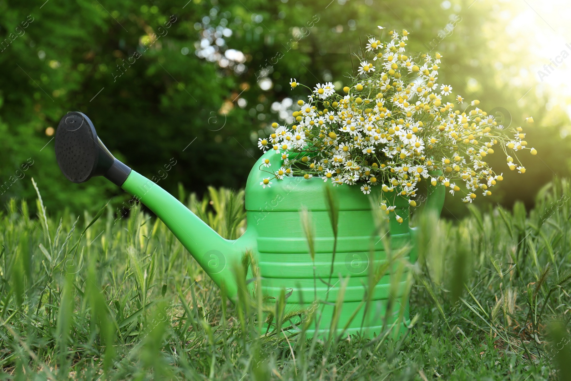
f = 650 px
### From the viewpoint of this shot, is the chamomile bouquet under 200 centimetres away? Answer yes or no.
yes

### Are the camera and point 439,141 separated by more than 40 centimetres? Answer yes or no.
yes

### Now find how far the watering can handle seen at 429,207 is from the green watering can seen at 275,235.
23 centimetres

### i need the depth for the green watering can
89 centimetres

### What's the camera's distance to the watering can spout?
89 centimetres

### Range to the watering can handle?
94 centimetres

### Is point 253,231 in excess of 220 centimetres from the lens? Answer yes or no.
no

